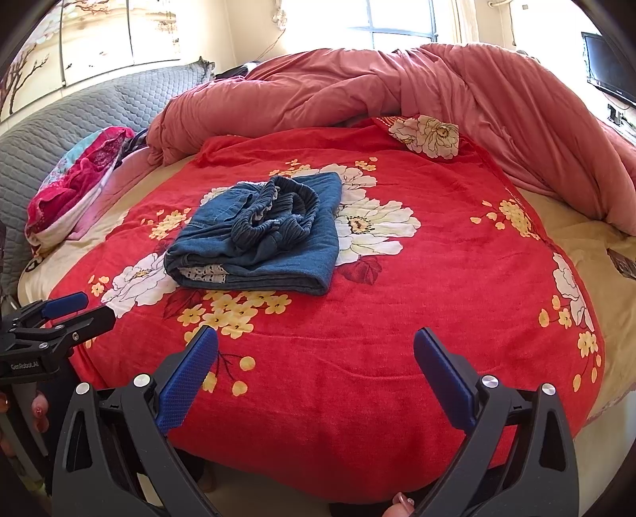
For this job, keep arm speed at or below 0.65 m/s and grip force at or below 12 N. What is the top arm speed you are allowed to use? 0.65 m/s
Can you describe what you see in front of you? A bed is covered with a red floral cloth, with a folded blue denim garment lying on top of it. A bunched-up pink blanket runs along the far side, and a grey padded headboard is on the left. Black gripper jaws with blue pads reach in from the bottom, and a bright window is in the background.
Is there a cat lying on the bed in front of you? No, there is no cat on the bed.
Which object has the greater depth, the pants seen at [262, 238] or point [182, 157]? Comparing the pants seen at [262, 238] with point [182, 157], the object at greater depth is point [182, 157].
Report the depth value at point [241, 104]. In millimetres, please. From where the picture was taken, point [241, 104] is about 570mm away.
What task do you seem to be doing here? Folding clothes on a bed
